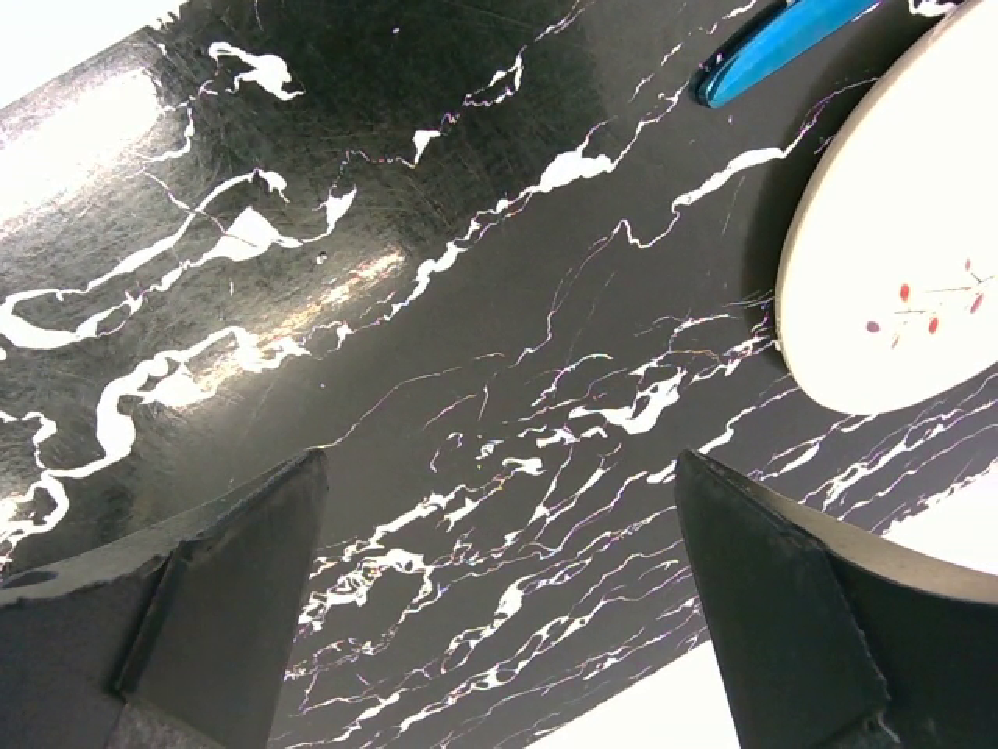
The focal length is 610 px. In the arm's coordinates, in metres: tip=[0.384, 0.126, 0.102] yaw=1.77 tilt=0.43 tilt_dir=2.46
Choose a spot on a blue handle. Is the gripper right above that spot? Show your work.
Blue handle: pixel (805, 22)
Spot straight below the gripper: (415, 300)
Offset right in the picture ≈ 0.138 m
Offset up in the picture ≈ 0.083 m
Picture right, in the arm's axes = (cos(yaw), sin(yaw)) = (cos(1.77), sin(1.77)) = (-0.198, 0.980)
Picture up, in the arm's axes = (-sin(yaw), cos(yaw)) = (-0.980, -0.198)
Move = offset right × picture right + offset up × picture up = 0.138 × (-0.198, 0.980) + 0.083 × (-0.980, -0.198) = (-0.109, 0.119) m
Target = tip + move = (0.384, 0.126) + (-0.109, 0.119) = (0.275, 0.245) m
Length of the move = √((-0.109)² + 0.119²) = 0.161 m
Lined up (within 0.02 m)? 0.161 ≥ 0.02, so no
